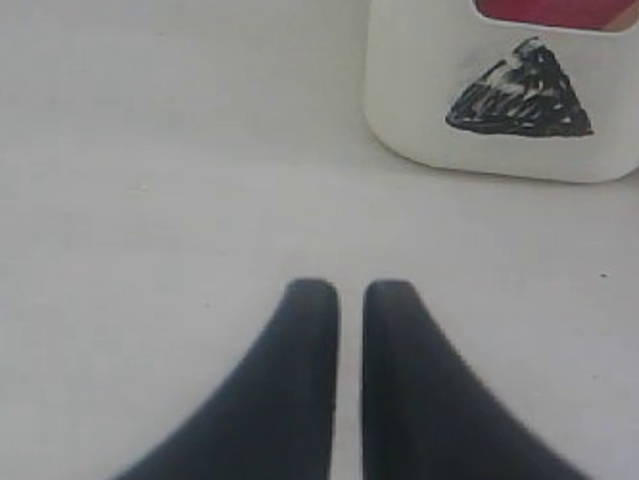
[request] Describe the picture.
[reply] A dark two-fingered gripper points over a pale, mostly bare surface, with a white object bearing a hand-drawn black triangle and a red area partly visible at the top right.
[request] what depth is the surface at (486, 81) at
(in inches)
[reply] From where the picture was taken, the surface at (486, 81) is about 17.5 inches away.
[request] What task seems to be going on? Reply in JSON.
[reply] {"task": "unclear, possibly sorting or placing items by a marked shape", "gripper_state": "empty"}
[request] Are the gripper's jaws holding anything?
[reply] No, there is nothing between the jaws.
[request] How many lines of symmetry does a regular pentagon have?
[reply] Five lines
